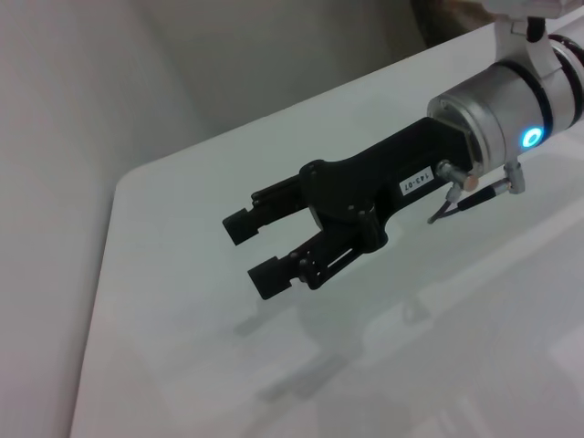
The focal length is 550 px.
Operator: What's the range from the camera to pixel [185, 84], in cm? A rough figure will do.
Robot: About 86 centimetres.
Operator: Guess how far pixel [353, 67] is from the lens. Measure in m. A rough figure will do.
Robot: Estimated at 0.95 metres.
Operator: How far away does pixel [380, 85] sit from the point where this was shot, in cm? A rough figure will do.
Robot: Roughly 53 centimetres.
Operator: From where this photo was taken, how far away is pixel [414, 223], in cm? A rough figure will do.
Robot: About 41 centimetres from the camera.
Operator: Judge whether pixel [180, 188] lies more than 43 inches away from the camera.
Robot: Nope
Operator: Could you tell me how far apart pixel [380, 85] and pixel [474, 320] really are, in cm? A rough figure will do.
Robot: Just about 27 centimetres.
